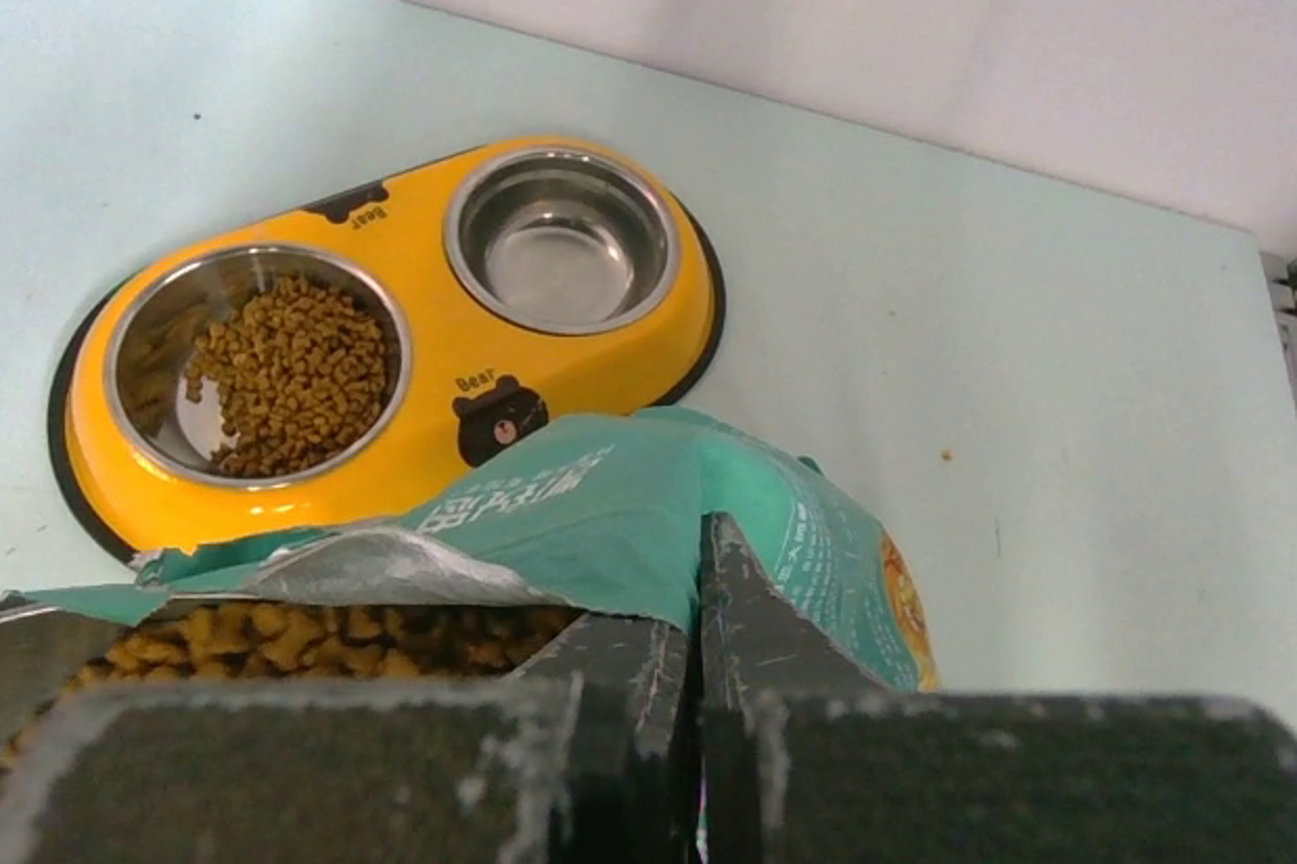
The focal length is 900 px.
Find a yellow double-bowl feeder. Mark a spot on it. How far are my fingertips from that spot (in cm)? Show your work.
Where the fingertips would meet: pixel (698, 531), depth ≈ 14.9 cm
Yellow double-bowl feeder: pixel (519, 256), depth ≈ 54.5 cm
Forward = object depth - fingertip depth = 54.5 - 14.9 = 39.6 cm
Right of the fingertips ≈ -11.0 cm
Down from the fingertips ≈ -12.1 cm
Straight-line distance = √(forward² + right² + down²) = √(39.6² + (-11.0)² + (-12.1)²) = 42.8 cm
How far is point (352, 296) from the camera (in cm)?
48.0
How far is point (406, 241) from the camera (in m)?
0.490
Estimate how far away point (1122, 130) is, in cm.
65.9
